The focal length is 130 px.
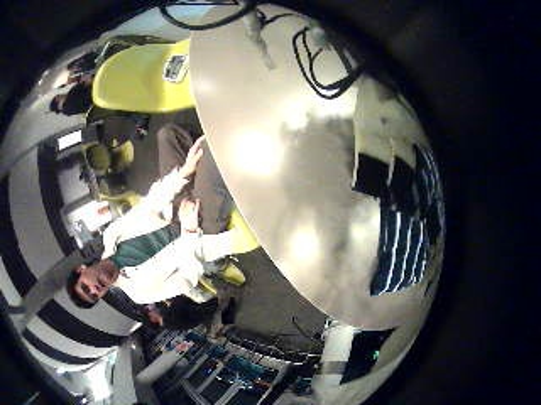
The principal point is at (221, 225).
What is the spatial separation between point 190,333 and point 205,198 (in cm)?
516.5

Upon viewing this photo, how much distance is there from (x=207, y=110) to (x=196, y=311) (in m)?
1.45

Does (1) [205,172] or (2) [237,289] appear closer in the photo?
(1) [205,172]

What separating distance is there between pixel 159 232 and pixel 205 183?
13.52 inches

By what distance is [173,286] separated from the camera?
0.56 metres

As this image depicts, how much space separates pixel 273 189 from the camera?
0.481 feet

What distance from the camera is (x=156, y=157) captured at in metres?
1.46

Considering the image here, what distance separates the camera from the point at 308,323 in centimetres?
129.1

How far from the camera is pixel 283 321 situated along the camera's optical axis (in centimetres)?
158.0

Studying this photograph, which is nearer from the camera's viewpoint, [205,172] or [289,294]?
[205,172]

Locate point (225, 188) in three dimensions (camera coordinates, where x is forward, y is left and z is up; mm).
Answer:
(448, -19, 133)

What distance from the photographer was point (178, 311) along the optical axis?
105.6 cm

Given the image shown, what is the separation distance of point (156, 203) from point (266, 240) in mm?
542

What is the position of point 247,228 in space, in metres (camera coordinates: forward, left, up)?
(0.625, -0.137, -0.020)

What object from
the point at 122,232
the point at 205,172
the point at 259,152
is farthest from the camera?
the point at 122,232

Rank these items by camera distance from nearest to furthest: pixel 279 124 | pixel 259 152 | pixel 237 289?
pixel 279 124, pixel 259 152, pixel 237 289

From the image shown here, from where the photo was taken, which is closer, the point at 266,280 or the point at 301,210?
the point at 301,210

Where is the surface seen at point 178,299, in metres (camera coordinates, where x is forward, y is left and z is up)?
(1.152, 0.432, -0.775)

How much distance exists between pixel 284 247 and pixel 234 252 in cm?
53.5

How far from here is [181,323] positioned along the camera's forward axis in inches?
39.86

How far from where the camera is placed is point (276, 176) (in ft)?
0.45

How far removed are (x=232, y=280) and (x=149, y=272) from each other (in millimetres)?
1240

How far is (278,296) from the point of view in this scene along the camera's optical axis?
1.38m
